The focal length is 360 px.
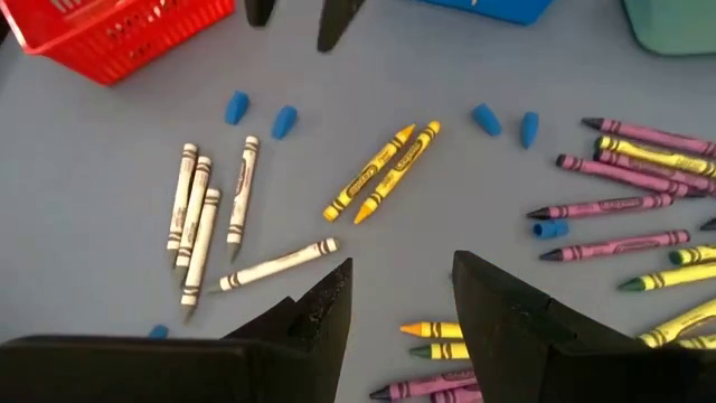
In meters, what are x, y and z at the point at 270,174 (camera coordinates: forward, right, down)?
(0.256, -0.064, -0.022)

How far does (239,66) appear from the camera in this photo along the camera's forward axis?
0.939 feet

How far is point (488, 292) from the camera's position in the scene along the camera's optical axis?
7.8 cm

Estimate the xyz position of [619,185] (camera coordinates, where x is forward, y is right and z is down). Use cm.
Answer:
(24.1, 17.3, -1.3)

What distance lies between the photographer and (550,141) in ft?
0.83

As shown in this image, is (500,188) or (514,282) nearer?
(514,282)

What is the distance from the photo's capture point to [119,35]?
0.25 meters

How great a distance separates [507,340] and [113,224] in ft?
0.89

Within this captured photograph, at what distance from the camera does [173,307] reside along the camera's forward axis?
23.1cm

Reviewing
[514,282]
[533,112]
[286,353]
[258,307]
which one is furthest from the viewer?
[533,112]

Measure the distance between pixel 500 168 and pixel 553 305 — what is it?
19.3 centimetres

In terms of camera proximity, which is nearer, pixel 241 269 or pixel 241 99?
pixel 241 269

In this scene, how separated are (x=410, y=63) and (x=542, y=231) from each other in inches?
6.14

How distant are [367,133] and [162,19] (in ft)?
0.57

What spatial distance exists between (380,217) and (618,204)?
0.15 m

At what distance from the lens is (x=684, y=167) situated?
9.31 inches

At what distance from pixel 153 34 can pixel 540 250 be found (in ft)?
1.04

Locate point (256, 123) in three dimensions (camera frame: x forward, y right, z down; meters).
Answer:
(0.269, -0.078, -0.061)

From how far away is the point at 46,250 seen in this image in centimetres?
24.8

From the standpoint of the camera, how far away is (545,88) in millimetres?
266

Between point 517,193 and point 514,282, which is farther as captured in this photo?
point 517,193

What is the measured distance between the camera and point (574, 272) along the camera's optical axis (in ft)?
0.74

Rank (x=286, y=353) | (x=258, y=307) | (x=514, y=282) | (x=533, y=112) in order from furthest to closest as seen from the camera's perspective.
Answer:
(x=533, y=112) → (x=258, y=307) → (x=514, y=282) → (x=286, y=353)
